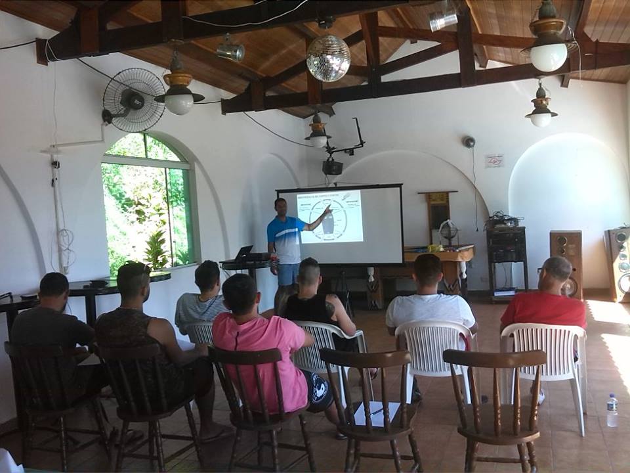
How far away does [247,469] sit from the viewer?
117 inches

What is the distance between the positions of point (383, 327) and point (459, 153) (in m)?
3.24

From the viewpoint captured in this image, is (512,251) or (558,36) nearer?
(558,36)

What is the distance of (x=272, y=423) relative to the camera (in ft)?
8.80

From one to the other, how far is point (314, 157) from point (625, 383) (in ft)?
19.8

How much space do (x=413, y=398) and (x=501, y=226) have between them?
4.51 m

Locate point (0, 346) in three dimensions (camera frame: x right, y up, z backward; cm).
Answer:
(-218, -76, -384)

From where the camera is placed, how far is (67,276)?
4.41 metres

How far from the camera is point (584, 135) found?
25.6 feet

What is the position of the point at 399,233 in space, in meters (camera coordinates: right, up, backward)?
(1.11, 0.04, -7.18)

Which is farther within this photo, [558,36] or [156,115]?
[156,115]

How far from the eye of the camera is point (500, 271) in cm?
826

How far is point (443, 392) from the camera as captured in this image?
412cm

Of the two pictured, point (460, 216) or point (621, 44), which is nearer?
point (621, 44)

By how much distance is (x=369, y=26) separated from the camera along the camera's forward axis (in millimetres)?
6145

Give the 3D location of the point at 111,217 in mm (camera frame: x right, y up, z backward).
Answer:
(-1901, 181, -5164)

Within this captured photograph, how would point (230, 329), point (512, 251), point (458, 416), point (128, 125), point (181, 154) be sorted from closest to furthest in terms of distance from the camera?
point (230, 329)
point (458, 416)
point (128, 125)
point (181, 154)
point (512, 251)

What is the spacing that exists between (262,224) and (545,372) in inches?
200

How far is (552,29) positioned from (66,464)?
3962mm

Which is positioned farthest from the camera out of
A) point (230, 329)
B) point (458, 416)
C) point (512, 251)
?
point (512, 251)

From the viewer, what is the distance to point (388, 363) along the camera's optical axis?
241 cm

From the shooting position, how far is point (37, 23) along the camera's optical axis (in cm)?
417

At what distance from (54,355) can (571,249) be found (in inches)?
254
